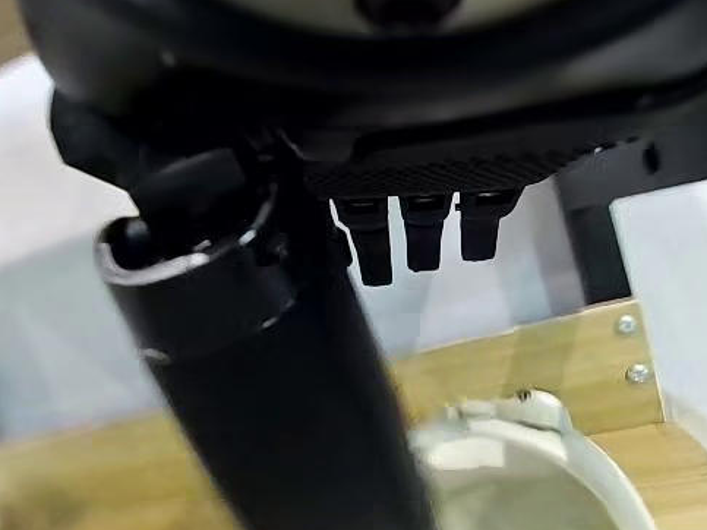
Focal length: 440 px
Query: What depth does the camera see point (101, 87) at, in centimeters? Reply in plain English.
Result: Relative to the camera, point (101, 87) sits at a depth of 5.4cm.
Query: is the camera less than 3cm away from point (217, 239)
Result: no
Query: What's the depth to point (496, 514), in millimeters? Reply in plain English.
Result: The camera is separated from point (496, 514) by 148mm.
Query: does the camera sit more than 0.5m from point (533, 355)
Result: no
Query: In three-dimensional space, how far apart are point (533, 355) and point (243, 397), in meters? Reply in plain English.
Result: A straight line from point (533, 355) to point (243, 397) would be 0.227m long.
